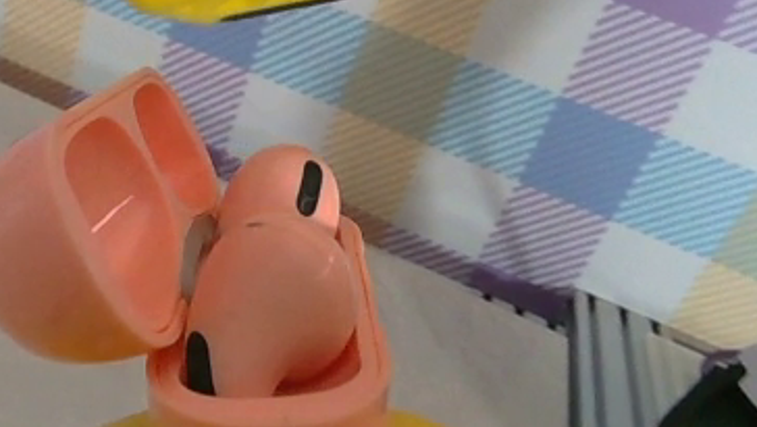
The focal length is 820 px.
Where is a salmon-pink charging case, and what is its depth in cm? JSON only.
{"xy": [82, 223], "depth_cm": 6.2}
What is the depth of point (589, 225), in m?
0.724
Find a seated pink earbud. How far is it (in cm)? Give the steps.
Location: (271, 317)
Edges: (190, 306), (354, 306)
Size in the image = 354 - 190 = 164 px
Actual size ~ 1.4 cm
Distance from the camera = focal length * actual size / size in the image = 820 * 1.4 / 164 = 7.0 cm
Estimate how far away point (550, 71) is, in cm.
68.6
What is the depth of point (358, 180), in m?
0.776
